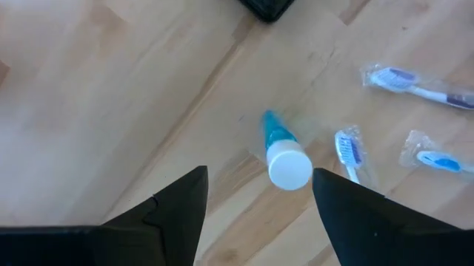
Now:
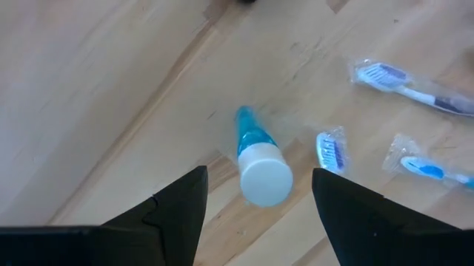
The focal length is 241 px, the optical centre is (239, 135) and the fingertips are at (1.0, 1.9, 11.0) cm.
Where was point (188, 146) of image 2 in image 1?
[221, 146]
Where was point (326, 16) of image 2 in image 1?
[338, 28]
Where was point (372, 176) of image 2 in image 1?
[390, 169]
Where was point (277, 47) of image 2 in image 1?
[296, 58]
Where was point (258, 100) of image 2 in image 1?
[281, 105]
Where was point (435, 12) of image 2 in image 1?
[442, 17]
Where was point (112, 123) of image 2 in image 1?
[158, 128]
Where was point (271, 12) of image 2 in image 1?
[290, 28]
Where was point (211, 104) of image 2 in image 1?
[240, 109]
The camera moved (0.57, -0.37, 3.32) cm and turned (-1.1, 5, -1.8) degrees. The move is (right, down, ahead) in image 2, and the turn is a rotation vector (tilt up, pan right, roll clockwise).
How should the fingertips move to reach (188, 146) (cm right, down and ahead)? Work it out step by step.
Same point in image 1: (221, 146)
Lens distortion: small, but there's too little parallax to triangulate reliably
Estimated depth: about 21.8 cm
Right of the camera = (x - centre x) * depth / focal length = (188 - 239) * 21.8 / 241 = -4.6 cm
Down from the camera = (y - centre y) * depth / focal length = (146 - 135) * 21.8 / 241 = 1.0 cm
From the fingertips = (right, down, depth) - fingertips = (-4.6, 1.0, 21.8) - (1.0, 1.9, 11.0) = (-5.6, -0.9, 10.8) cm
Between the fingers? no
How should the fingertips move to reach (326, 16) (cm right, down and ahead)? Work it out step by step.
Same point in image 1: (338, 28)
Lens distortion: small
Without the rotation = (338, 28) rotated by (1.1, -5, 1.8) degrees = (318, 29)
Shift in y = 29 - 16 = 13 px
Pixels from centre = 29 - 135 = -106 px
Depth = (focal length * move down - pixels from centre * move ahead) / shift = (241 * (-0.37) - (-106) * 3.32) / 13 = (-89.17 - (-351.92)) / 13 = 262.75 / 13 = 20.2 cm
Right of the camera: about 7.4 cm
Down from the camera: about -10.1 cm
From the fingertips = (right, down, depth) - fingertips = (7.4, -10.1, 20.2) - (1.0, 1.9, 11.0) = (6.4, -12.0, 9.2) cm
Between the fingers? no
